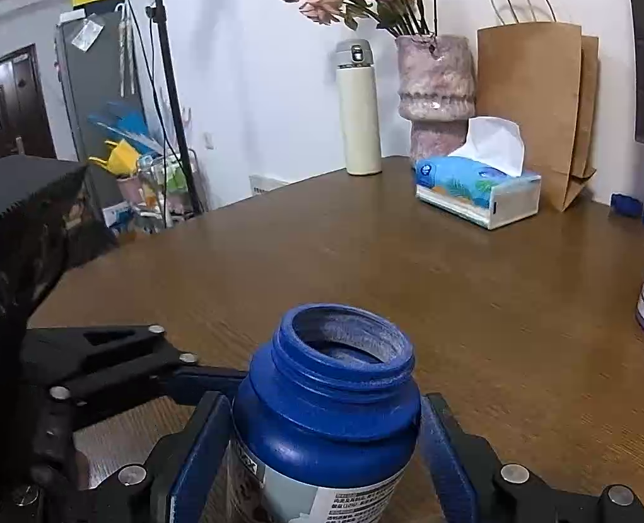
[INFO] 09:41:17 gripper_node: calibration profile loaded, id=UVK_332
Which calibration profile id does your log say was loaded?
The log says the profile id is UVK_332.
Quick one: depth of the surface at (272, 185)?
132 centimeters
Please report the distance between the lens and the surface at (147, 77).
223 centimeters
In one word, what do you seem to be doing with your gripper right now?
Grasping
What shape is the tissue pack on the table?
It is roughly a rectangular block.
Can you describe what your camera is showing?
A gripper's jaws are around an open blue bottle at a brown wooden table that also holds a cream flask, a pink vase of flowers, a pack of tissues and a brown paper bag.
